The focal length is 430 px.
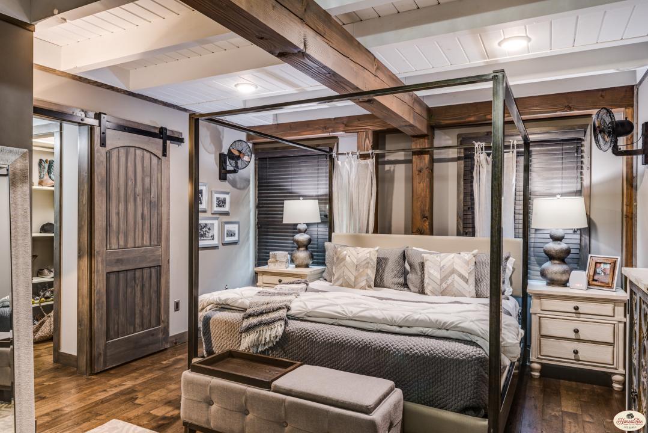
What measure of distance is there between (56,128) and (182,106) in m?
1.16

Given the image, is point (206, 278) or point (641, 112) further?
point (206, 278)

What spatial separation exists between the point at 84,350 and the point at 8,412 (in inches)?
64.4

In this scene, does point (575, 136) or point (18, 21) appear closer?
point (18, 21)

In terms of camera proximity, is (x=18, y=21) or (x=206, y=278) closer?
(x=18, y=21)

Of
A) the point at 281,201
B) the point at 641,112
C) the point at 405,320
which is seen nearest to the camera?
the point at 405,320

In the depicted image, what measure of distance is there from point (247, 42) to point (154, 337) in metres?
2.81

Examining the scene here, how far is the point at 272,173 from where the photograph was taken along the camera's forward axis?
17.6ft

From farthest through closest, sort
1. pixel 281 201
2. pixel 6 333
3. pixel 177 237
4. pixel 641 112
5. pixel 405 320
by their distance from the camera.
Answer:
pixel 281 201
pixel 177 237
pixel 641 112
pixel 405 320
pixel 6 333

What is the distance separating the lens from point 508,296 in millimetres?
3408

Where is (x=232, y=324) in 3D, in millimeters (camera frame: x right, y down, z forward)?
(-608, 713, 2848)

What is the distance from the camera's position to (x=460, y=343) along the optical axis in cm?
229

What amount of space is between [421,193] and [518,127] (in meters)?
1.55

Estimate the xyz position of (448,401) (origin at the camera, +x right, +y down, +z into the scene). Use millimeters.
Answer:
(643, 955, 2227)

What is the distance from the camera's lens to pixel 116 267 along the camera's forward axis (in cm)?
375

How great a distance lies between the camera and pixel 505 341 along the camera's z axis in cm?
247

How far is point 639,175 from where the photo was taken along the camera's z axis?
339 cm

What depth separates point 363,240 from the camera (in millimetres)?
4395

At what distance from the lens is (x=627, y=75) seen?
3551mm

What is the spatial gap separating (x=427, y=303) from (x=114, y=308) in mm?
2653

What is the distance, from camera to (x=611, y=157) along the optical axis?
3.66 meters

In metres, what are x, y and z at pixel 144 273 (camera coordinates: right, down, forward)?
(-1.67, 0.53, 4.01)

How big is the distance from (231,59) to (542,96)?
2.69 m
